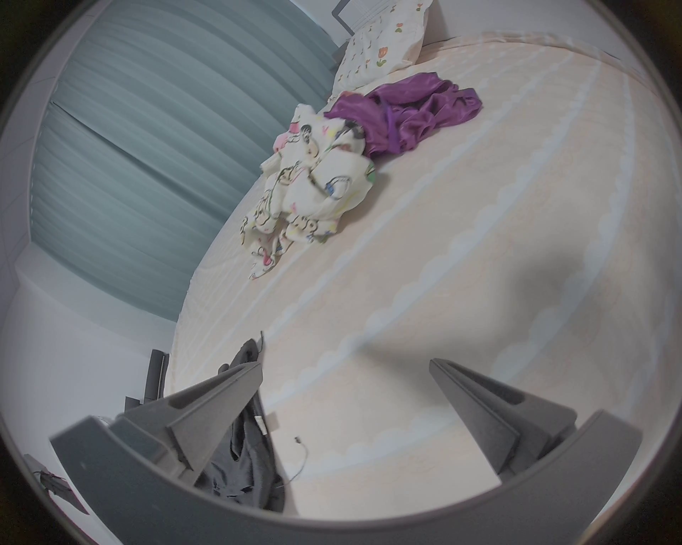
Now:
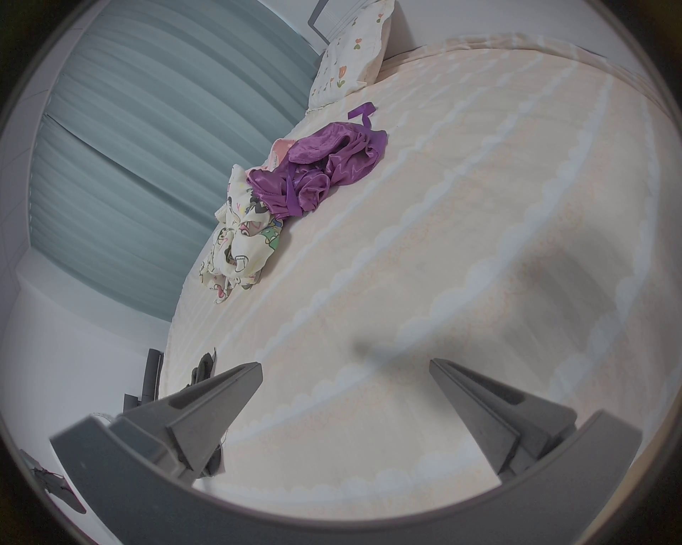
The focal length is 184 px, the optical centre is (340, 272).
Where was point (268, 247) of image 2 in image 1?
[366, 179]
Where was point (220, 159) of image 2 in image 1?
[231, 146]
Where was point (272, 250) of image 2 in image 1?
[370, 184]
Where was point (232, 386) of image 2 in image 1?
on the gripper
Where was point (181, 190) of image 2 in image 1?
[191, 180]
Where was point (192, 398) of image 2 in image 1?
on the gripper
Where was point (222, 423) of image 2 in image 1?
on the gripper
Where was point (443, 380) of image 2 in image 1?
on the gripper
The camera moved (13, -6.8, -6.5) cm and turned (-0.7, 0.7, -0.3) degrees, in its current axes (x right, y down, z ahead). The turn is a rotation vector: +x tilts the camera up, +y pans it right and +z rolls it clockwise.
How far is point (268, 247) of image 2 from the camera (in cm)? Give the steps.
In image 1: (366, 179)
Lens distortion: too large to triangulate
Depth by eye ≈ 24.8 cm
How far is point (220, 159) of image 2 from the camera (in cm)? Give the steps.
In image 1: (231, 146)
Lens distortion: too large to triangulate
Depth by eye ≈ 110.3 cm
